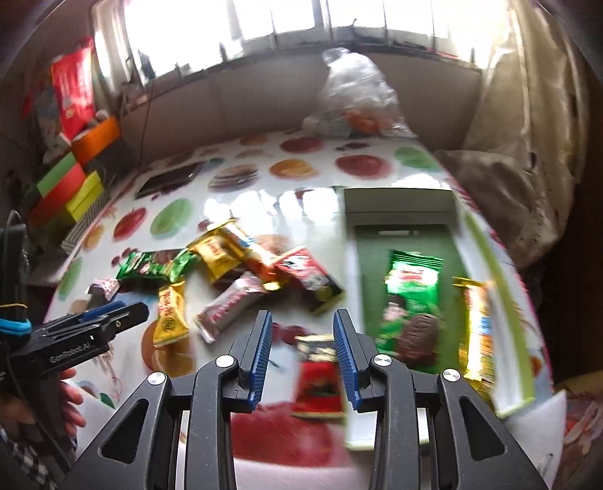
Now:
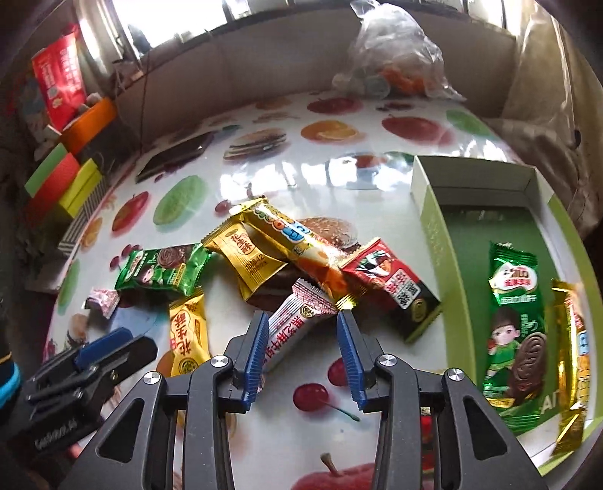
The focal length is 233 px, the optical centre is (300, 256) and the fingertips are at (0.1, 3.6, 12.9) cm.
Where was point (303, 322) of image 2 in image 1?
[244, 295]
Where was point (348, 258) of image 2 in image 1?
[276, 258]
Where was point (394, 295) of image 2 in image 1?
[302, 281]
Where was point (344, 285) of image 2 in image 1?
[271, 275]
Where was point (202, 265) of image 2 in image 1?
[186, 262]
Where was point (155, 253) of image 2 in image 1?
[151, 254]
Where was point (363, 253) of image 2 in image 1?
[289, 255]
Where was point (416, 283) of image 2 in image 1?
[325, 276]
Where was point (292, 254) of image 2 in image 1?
[243, 256]
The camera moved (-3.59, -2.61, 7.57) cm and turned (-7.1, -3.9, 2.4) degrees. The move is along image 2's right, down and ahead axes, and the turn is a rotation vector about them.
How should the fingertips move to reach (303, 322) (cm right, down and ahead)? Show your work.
Same point in image 1: (244, 295)
Lens distortion: small
Corrected for the turn = (244, 295) rotated by (7.1, 3.9, -2.4) degrees = (262, 267)
Parallax in y = 267 - 322 = -55 px
Pixels from centre = 267 - 256 = 11 px
Depth = (focal length * move down - pixels from centre * move ahead) / parallax = (233 * (-2.61) - 11 * 7.57) / (-55) = (-608.13 - 83.27) / (-55) = -691.4 / (-55) = 12.6 cm
Right of the camera = (x - centre x) * depth / focal length = (303 - 300) * 12.6 / 233 = 0.2 cm
Down from the camera = (y - centre y) * depth / focal length = (322 - 256) * 12.6 / 233 = 3.6 cm
Offset = (right, down, depth) - fingertips = (0.2, 3.6, 12.6) - (0.1, 3.6, 12.9) = (0.1, 0.0, -0.3) cm
If I closed now, would that point be between the fingertips? yes
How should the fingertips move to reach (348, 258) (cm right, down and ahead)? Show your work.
Same point in image 1: (276, 258)
Lens distortion: small
Corrected for the turn = (276, 258) rotated by (7.1, 3.9, -2.4) degrees = (291, 230)
Parallax in x = 291 - 348 = -57 px
Pixels from centre = 291 - 300 = -9 px
Depth = (focal length * move right - pixels from centre * move ahead) / parallax = (233 * (-3.59) - (-9) * 7.57) / (-57) = (-836.47 - (-68.13)) / (-57) = -768.34 / (-57) = 13.5 cm
Right of the camera = (x - centre x) * depth / focal length = (348 - 300) * 13.5 / 233 = 2.8 cm
Down from the camera = (y - centre y) * depth / focal length = (258 - 256) * 13.5 / 233 = 0.1 cm
Offset = (right, down, depth) - fingertips = (2.8, 0.1, 13.5) - (0.1, 3.6, 12.9) = (2.7, -3.5, 0.6) cm
If I closed now, would that point be between the fingertips? no
